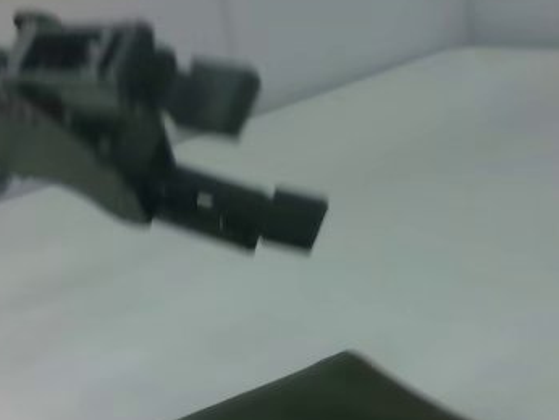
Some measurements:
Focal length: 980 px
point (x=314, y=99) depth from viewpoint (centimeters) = 117.4
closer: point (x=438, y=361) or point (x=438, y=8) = point (x=438, y=361)
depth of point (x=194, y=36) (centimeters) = 107.1
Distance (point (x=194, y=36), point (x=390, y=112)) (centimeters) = 22.6
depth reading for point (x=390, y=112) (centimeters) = 105.7
